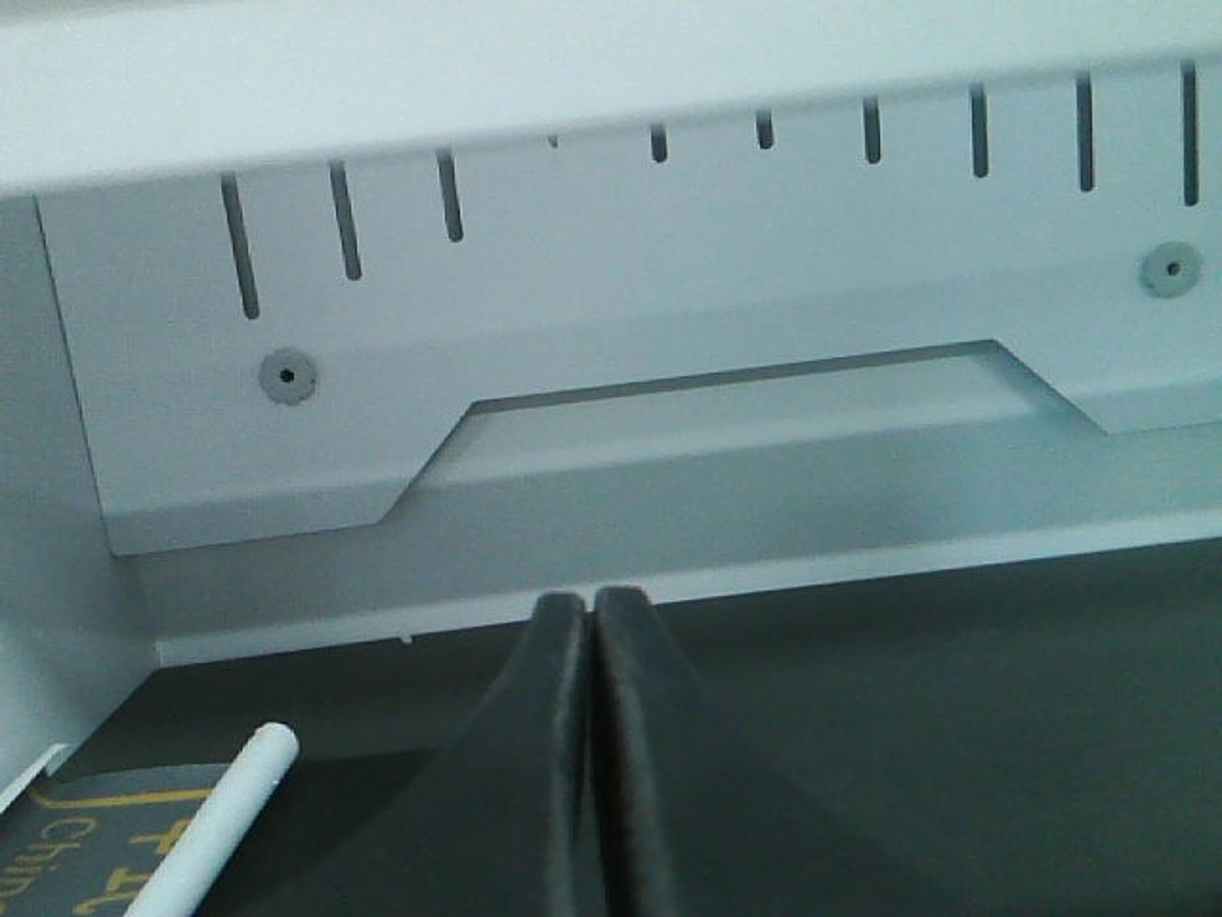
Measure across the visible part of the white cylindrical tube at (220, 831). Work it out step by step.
Physical size ≈ 3.2 cm
Edge pixels: (196, 814), (237, 843)
Apparent size = sqrt((237 - 196)^2 + (843 - 814)^2) = 50 px
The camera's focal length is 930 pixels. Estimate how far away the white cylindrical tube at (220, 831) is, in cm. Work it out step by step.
Distance from the camera = focal length * physical size / apparent size = 930 * 3.2 / 50 = 59.5 cm
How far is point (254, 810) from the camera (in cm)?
63.8
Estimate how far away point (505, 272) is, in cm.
87.6
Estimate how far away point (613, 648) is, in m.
0.100
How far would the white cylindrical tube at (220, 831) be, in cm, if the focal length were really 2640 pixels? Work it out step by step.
Distance from the camera = focal length * physical size / apparent size = 2640 * 3.2 / 50 = 169.0 cm
